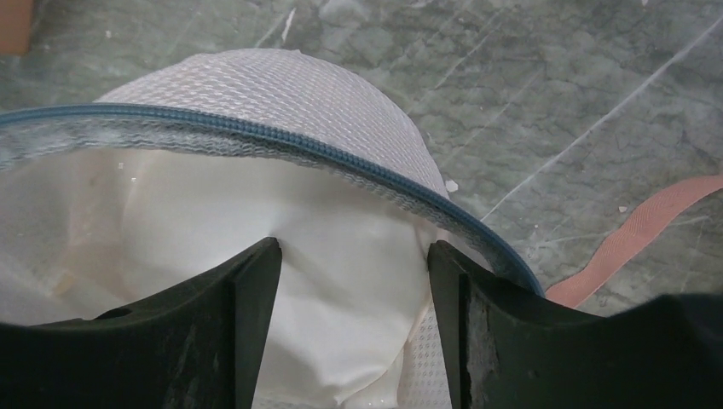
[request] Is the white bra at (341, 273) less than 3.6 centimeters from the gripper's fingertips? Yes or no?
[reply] Yes.
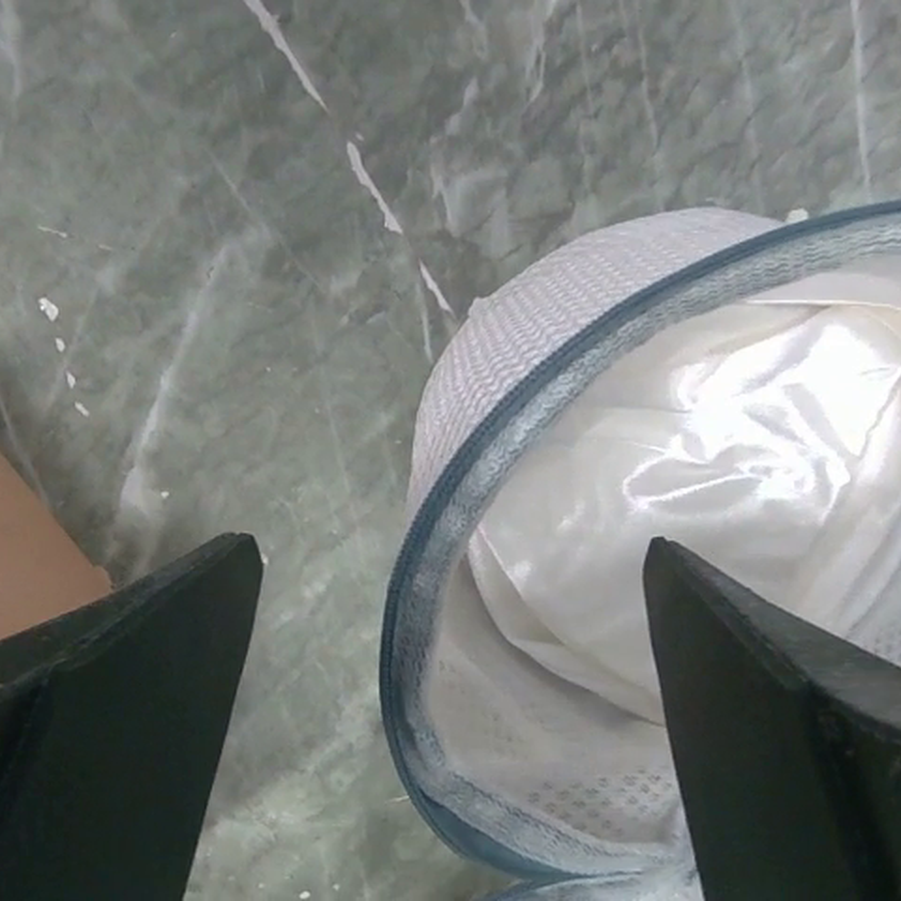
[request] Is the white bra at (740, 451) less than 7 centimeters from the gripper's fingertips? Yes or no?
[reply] No.
